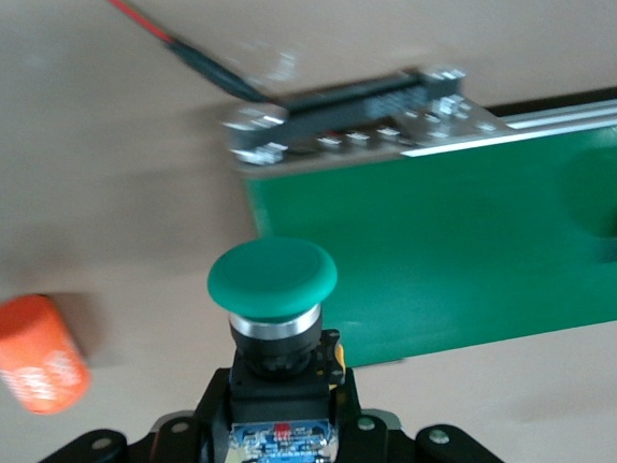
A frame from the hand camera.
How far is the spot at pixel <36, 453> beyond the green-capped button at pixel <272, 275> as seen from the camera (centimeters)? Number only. 28.7
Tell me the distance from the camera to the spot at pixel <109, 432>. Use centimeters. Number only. 11.2
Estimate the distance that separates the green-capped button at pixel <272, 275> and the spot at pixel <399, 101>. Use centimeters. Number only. 13.0
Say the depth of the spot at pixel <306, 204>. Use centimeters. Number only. 20.9
